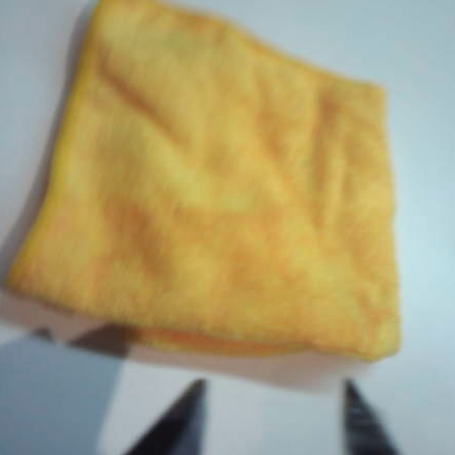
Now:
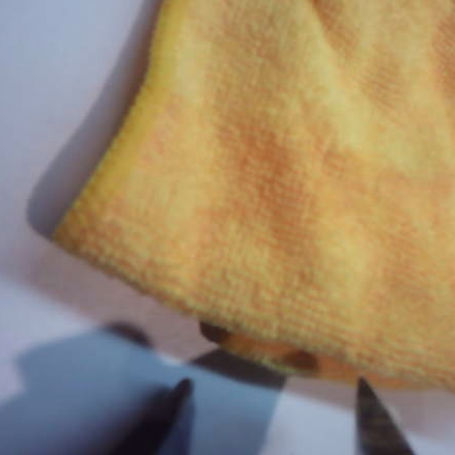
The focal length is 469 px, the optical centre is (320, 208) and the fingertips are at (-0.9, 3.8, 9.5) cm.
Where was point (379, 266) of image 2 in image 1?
[222, 272]
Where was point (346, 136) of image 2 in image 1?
[188, 197]
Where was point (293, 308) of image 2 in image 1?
[160, 305]
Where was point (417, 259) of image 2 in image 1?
[252, 264]
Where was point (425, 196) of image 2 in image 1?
[258, 224]
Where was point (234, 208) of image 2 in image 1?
[117, 253]
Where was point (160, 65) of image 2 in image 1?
[57, 180]
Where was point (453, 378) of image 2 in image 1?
[287, 335]
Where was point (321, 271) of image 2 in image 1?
[178, 280]
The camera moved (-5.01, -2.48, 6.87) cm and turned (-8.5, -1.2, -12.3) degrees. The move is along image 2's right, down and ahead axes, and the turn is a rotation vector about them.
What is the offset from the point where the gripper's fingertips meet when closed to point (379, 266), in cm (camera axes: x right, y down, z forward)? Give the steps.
Same point in image 1: (222, 272)
Lens distortion: small
Corrected for the turn = (222, 272) rotated by (8.5, 1.2, 12.3) degrees = (229, 181)
Parallax in x = 229 - 379 = -150 px
Pixels from centre = 229 - 320 = -91 px
Depth = (focal length * move right - pixels from centre * move ahead) / parallax = (469 * (-5.01) - (-91) * 6.87) / (-150) = (-2349.69 - (-625.17)) / (-150) = -1724.52 / (-150) = 11.5 cm
Right of the camera = (x - centre x) * depth / focal length = (379 - 320) * 11.5 / 469 = 1.4 cm
Down from the camera = (y - centre y) * depth / focal length = (266 - 208) * 11.5 / 469 = 1.4 cm
Offset = (right, down, depth) - fingertips = (1.4, 1.4, 11.5) - (-0.9, 3.8, 9.5) = (2.3, -2.4, 2.0) cm
If I closed now, would that point be between the fingertips? no
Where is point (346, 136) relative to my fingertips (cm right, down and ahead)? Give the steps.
Same point in image 1: (188, 197)
Lens distortion: small
Corrected for the turn = (188, 197) rotated by (8.5, 1.2, 12.3) degrees = (209, 100)
Parallax in x = 209 - 346 = -137 px
Pixels from centre = 209 - 320 = -111 px
Depth = (focal length * move right - pixels from centre * move ahead) / parallax = (469 * (-5.01) - (-111) * 6.87) / (-137) = (-2349.69 - (-762.57)) / (-137) = -1587.12 / (-137) = 11.6 cm
Right of the camera = (x - centre x) * depth / focal length = (346 - 320) * 11.6 / 469 = 0.6 cm
Down from the camera = (y - centre y) * depth / focal length = (136 - 208) * 11.6 / 469 = -1.8 cm
Offset = (right, down, depth) - fingertips = (0.6, -1.8, 11.6) - (-0.9, 3.8, 9.5) = (1.5, -5.6, 2.1) cm
If I closed now, would that point be between the fingertips? no
